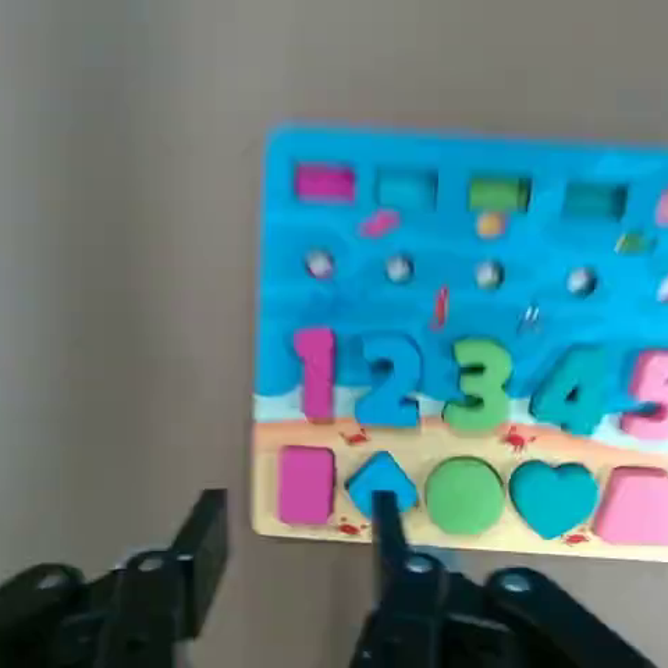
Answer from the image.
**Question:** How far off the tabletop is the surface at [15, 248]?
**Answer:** 0 millimetres

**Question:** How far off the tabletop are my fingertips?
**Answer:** 91 millimetres

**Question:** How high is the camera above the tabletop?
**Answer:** 234 millimetres

